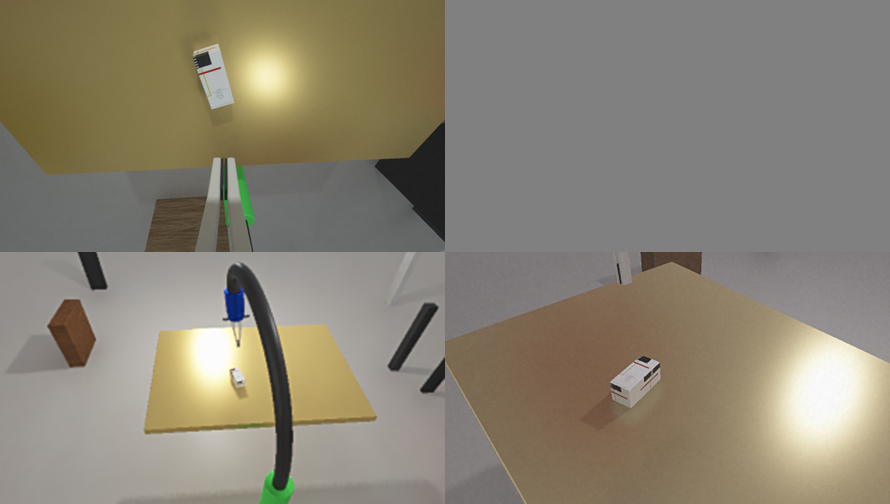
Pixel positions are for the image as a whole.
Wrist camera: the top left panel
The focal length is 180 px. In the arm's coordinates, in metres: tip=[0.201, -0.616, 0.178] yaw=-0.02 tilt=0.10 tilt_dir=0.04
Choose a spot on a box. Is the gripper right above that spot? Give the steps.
Box: pixel (213, 76)
Where the gripper would land: (213, 84)
Offset right in the image ~ -0.001 m
Offset up in the image ~ 0.012 m
Image right, in the arm's axes = (cos(yaw), sin(yaw)) = (cos(-0.02), sin(-0.02)) = (1.000, -0.020)
Image up, in the arm's axes = (-sin(yaw), cos(yaw)) = (0.020, 1.000)
Move = offset right * image right + offset up * image up = -0.001 * (1.000, -0.020) + 0.012 * (0.020, 1.000) = (-0.001, 0.012) m
New position = tip + move = (0.201, -0.616) + (-0.001, 0.012) = (0.200, -0.604) m
Distance to move = sqrt((-0.001)**2 + 0.012**2) = 0.012 m
Lined up (within 0.02 m)? 0.012 < 0.02, so yes
